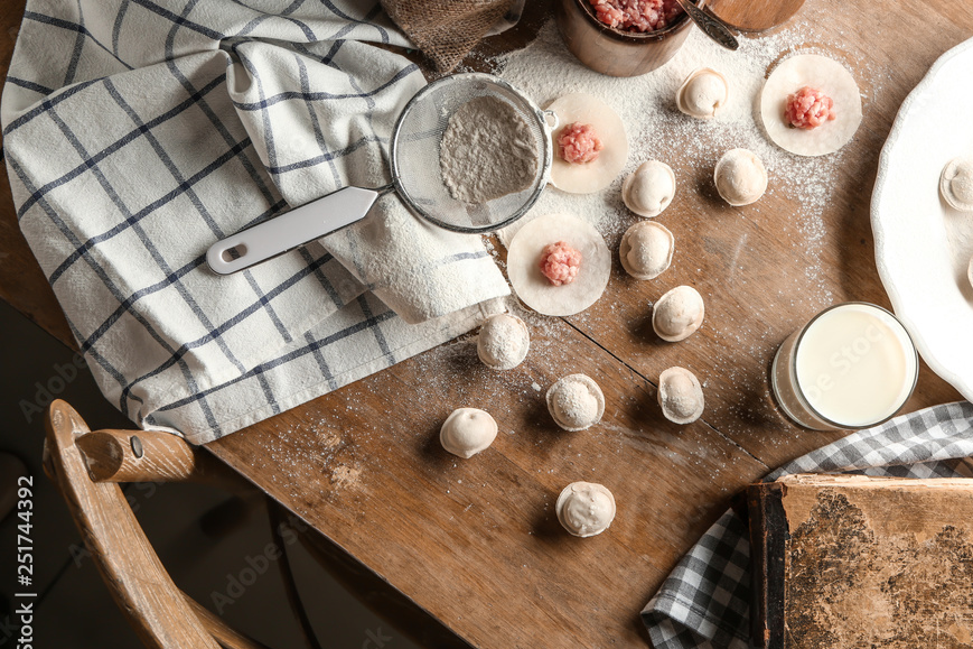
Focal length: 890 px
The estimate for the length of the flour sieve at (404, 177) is 21 centimetres.
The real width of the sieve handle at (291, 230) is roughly 2 centimetres.
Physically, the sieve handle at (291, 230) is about 11 centimetres in length.
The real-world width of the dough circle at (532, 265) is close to 6 centimetres.
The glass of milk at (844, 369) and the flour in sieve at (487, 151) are 25 centimetres apart.
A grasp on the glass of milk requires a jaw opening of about 7 centimetres.
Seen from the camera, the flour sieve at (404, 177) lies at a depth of 51 centimetres.
